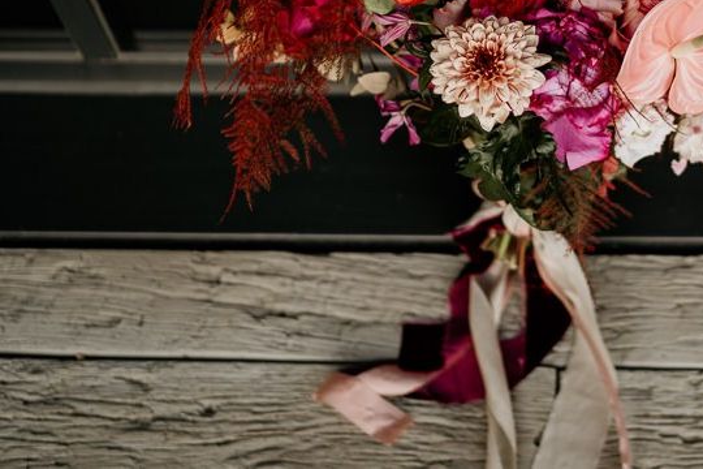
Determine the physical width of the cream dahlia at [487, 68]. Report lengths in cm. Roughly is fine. 9
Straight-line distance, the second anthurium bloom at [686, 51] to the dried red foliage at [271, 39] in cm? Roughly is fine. 34
